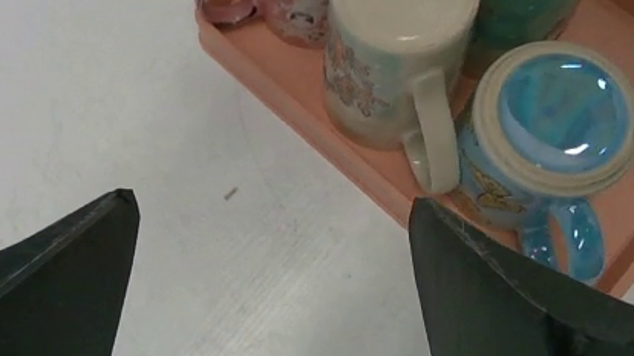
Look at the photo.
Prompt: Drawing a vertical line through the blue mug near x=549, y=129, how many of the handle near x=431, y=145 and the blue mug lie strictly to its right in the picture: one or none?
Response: none

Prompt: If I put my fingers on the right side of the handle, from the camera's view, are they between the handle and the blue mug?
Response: yes

